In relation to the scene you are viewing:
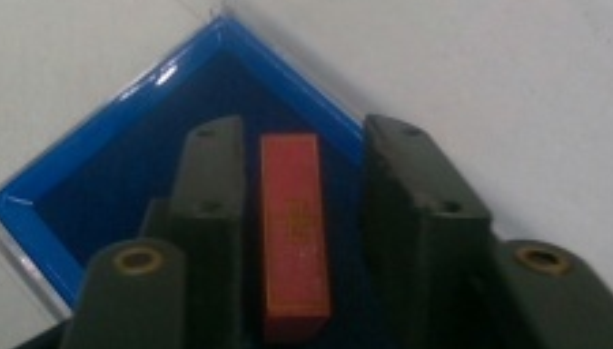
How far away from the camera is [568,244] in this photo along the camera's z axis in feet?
0.541

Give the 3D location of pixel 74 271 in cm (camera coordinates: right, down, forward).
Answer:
(-5.5, 2.3, 13.7)

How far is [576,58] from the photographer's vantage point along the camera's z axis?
186mm

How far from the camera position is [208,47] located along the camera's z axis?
0.161 meters

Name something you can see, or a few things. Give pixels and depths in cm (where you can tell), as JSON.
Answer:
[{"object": "small red block", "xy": [295, 235]}, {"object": "clear lid", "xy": [543, 12]}, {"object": "blue box", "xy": [121, 159], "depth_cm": 14.8}]

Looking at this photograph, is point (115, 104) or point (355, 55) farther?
point (355, 55)

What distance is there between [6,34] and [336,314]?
13.3 cm

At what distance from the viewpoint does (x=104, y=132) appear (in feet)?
0.487

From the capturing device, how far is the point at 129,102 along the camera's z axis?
0.152 meters

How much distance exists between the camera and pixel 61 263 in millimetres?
137

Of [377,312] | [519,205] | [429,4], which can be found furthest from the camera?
[429,4]

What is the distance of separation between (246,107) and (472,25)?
0.263ft

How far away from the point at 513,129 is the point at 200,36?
9.3 centimetres

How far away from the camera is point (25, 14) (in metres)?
0.180

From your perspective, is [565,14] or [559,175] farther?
[565,14]

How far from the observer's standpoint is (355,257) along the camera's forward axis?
5.64 inches

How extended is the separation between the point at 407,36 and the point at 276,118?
0.185 feet

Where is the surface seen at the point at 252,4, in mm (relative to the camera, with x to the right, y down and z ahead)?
(-18, -55, 186)
